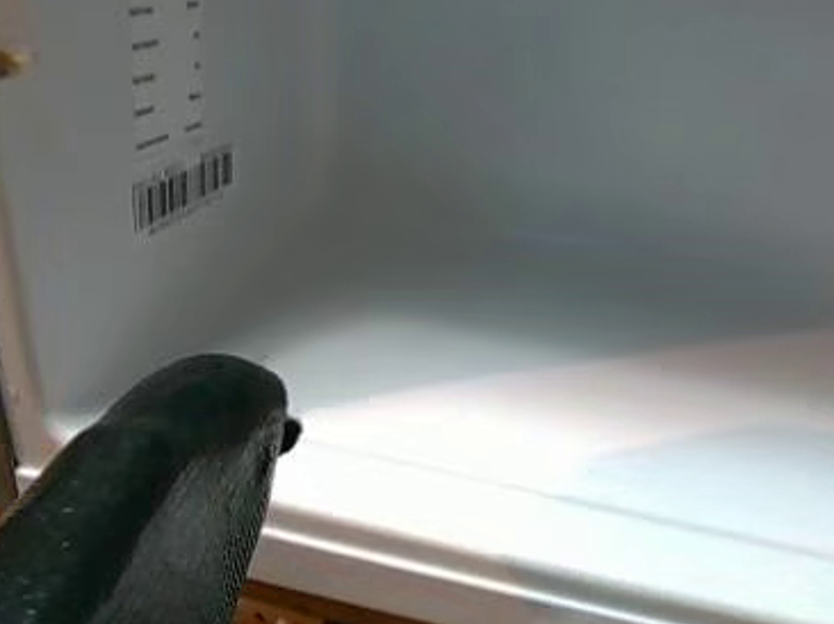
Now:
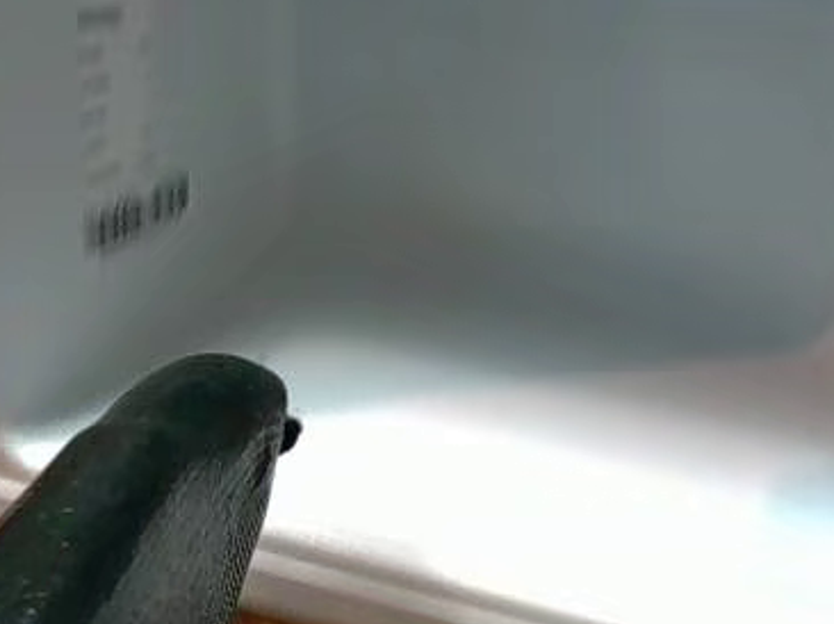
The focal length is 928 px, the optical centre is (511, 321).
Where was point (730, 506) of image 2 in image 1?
[820, 483]
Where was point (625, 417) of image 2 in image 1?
[697, 394]
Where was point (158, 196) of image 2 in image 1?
[203, 171]
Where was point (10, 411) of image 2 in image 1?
[61, 398]
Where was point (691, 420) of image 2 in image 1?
[764, 395]
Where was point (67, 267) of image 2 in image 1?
[116, 244]
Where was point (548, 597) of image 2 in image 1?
[650, 582]
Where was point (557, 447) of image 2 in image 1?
[633, 426]
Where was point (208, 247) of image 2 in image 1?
[250, 224]
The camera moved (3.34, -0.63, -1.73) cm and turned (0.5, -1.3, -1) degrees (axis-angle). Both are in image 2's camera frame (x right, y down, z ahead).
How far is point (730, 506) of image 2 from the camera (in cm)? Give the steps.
In image 1: (820, 483)
Lens distortion: small
Without the rotation = (820, 483) rotated by (-0.5, 1.3, 1) degrees = (841, 498)
Shift in x = 841 − 730 = 111 px
Pixels from centre = 841 − 511 = 330 px
Depth = (focal length × move right − pixels from centre × move ahead) / shift = (928 × 3.34 − 330 × (-1.73)) / 111 = (3099.52 − (-570.9)) / 111 = 3670.42 / 111 = 33.1 cm
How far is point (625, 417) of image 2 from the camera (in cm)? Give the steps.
In image 1: (697, 394)
Lens distortion: small
Without the rotation = (697, 394) rotated by (-0.5, 1.3, 1) degrees = (718, 406)
Shift in x = 718 − 625 = 93 px
Pixels from centre = 718 − 511 = 207 px
Depth = (focal length × move right − pixels from centre × move ahead) / shift = (928 × 3.34 − 207 × (-1.73)) / 93 = (3099.52 − (-358.11)) / 93 = 3457.63 / 93 = 37.2 cm
